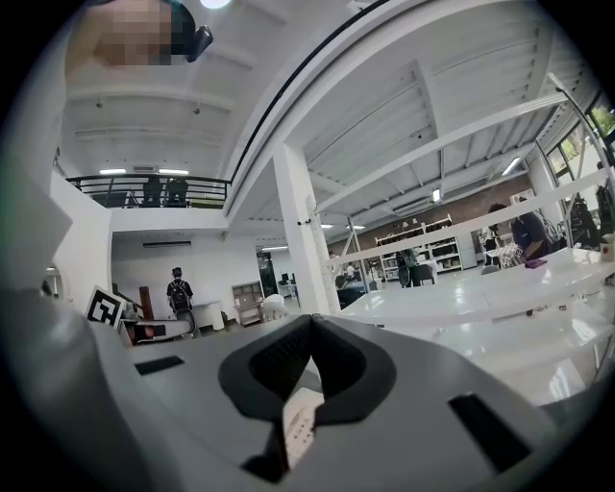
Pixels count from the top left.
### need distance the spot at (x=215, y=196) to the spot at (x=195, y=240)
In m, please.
Approx. 1.392 meters

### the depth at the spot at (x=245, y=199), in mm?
Approx. 2135 millimeters

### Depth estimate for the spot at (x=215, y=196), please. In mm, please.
Approx. 3437 millimeters

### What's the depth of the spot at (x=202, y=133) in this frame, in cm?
Approx. 349.6 centimeters

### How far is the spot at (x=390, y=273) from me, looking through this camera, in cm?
Approx. 532.0 centimeters

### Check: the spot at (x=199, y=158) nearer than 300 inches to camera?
Yes

